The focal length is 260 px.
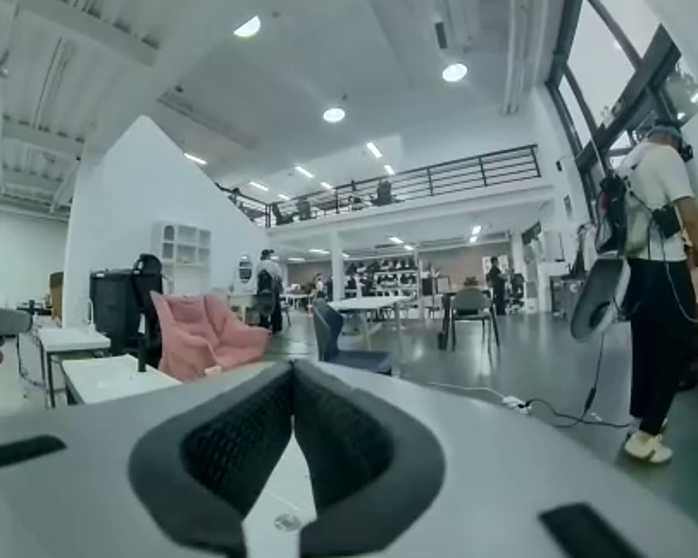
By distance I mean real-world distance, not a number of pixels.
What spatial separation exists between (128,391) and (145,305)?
1.18 meters

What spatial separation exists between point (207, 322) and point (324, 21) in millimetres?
5495

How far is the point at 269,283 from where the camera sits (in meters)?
4.65

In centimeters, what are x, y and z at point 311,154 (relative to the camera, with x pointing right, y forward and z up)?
(-114.0, 777.6, 406.6)

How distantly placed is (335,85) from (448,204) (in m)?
3.95

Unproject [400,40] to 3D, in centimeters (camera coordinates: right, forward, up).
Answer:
(132.3, 408.1, 478.2)

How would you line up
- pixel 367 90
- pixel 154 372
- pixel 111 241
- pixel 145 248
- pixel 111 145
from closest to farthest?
1. pixel 154 372
2. pixel 111 145
3. pixel 111 241
4. pixel 145 248
5. pixel 367 90

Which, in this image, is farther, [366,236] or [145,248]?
[366,236]

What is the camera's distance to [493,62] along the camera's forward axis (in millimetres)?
4259

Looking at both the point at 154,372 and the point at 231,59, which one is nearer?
the point at 154,372

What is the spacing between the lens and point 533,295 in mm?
6009

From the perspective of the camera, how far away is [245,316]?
4.56 meters

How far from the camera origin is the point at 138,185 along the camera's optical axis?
9.078ft

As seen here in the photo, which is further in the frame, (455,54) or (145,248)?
(455,54)

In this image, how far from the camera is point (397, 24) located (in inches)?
145.27

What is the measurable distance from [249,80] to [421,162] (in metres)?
4.80

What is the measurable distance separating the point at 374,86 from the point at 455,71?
209.5 centimetres

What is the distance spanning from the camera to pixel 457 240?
24.668ft

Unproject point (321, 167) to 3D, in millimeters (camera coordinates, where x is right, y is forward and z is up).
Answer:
(-877, 8506, 3872)

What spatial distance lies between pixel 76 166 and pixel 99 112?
1.10m

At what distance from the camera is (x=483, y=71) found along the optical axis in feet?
14.91

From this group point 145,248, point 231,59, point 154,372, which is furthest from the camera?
point 231,59

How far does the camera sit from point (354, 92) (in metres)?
5.55
